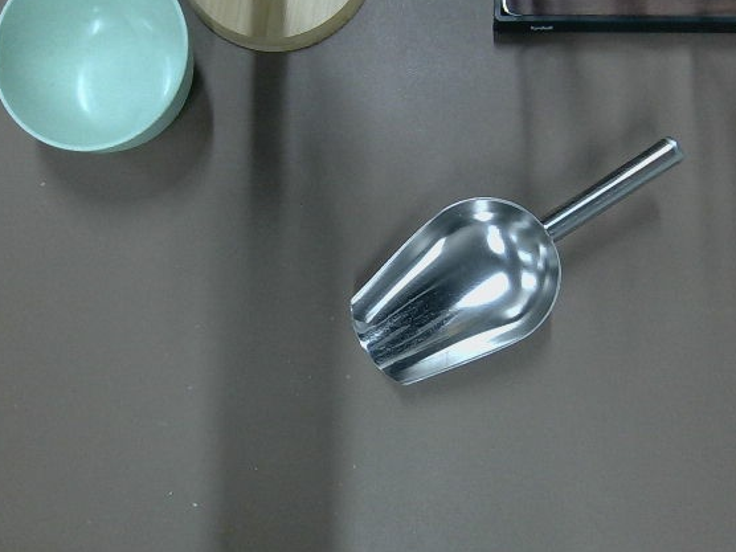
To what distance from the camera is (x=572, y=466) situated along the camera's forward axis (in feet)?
1.371

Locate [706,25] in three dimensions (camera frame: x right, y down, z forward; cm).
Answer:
(23.8, -17.6, 42.5)

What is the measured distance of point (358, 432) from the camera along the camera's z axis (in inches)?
17.06

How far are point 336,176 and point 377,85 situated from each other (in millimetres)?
73

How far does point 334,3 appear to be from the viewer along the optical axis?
1.463 ft

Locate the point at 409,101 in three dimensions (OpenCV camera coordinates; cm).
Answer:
(3.0, -12.7, 44.6)

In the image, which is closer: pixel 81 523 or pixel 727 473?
pixel 727 473

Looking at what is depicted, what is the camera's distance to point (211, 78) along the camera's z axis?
46.1cm

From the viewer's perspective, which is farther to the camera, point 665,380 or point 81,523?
point 81,523

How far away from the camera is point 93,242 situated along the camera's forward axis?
0.461 m

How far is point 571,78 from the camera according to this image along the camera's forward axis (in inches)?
17.19

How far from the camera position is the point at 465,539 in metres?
0.421

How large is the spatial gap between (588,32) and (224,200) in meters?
0.289

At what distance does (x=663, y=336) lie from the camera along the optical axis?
1.372 feet

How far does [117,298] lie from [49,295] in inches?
2.04

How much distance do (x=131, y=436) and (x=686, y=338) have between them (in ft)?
1.312

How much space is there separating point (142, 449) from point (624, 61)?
1.459ft

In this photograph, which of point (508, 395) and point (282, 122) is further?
point (282, 122)

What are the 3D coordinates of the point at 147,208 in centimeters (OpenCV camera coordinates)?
(-16.3, -5.0, 45.9)

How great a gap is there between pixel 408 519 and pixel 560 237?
0.221 m

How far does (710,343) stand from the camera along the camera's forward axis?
415mm
